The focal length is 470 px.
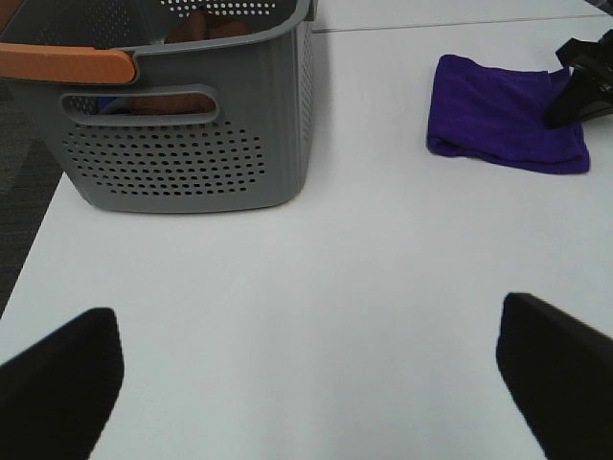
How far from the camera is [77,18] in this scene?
0.47 m

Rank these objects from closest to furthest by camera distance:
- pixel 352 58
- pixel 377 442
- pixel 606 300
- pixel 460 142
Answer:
pixel 377 442 → pixel 606 300 → pixel 460 142 → pixel 352 58

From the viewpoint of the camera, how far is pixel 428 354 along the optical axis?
36.8cm

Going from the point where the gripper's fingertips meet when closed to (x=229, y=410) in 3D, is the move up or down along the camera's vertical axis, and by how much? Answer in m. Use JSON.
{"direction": "down", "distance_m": 0.112}

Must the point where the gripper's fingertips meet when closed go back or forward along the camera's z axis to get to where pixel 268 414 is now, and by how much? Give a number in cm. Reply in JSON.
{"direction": "forward", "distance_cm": 21.8}

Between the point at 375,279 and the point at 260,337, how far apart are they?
0.11 metres

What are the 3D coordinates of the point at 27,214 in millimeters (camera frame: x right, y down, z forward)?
(-847, 16, 1458)

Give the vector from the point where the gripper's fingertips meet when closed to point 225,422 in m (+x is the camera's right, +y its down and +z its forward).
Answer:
(-0.056, 0.118, 0.214)

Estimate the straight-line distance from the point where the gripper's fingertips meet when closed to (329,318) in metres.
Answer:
0.27

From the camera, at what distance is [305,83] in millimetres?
426

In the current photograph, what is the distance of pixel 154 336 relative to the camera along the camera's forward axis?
37.6 centimetres

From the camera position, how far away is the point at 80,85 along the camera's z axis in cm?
33.9

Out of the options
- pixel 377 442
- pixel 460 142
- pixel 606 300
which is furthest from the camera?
pixel 460 142

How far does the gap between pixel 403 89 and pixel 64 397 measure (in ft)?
1.84

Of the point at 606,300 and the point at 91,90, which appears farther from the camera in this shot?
the point at 606,300

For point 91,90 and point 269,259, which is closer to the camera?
point 91,90

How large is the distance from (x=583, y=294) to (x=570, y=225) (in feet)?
0.24

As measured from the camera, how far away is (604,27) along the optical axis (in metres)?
0.69

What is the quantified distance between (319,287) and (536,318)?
308mm

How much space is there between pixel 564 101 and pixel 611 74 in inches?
2.05

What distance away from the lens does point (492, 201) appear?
1.541ft

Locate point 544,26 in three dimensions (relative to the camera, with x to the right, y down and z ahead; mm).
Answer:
(347, -265, 692)

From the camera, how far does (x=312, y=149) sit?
521 millimetres

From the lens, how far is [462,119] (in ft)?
1.74

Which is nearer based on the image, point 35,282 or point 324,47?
point 35,282

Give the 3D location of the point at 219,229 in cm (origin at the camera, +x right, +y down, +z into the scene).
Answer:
(-8.1, 1.9, 44.8)
